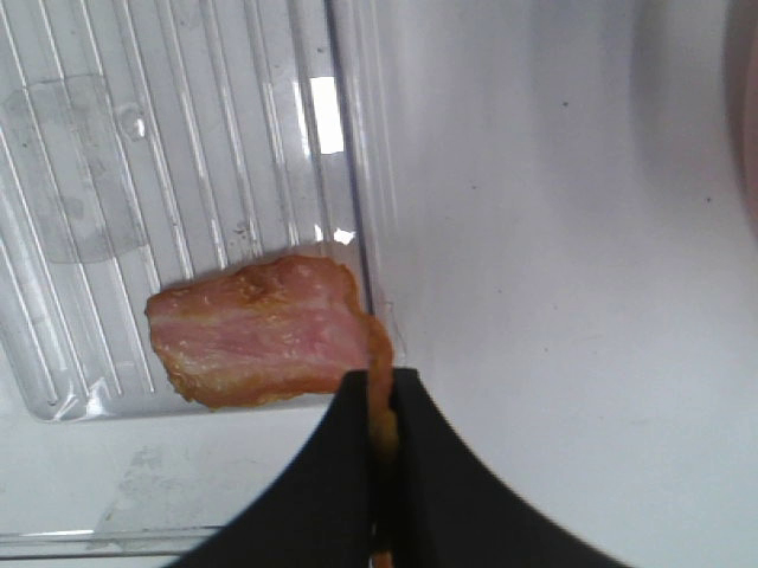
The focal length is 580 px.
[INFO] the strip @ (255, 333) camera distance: 173 millimetres
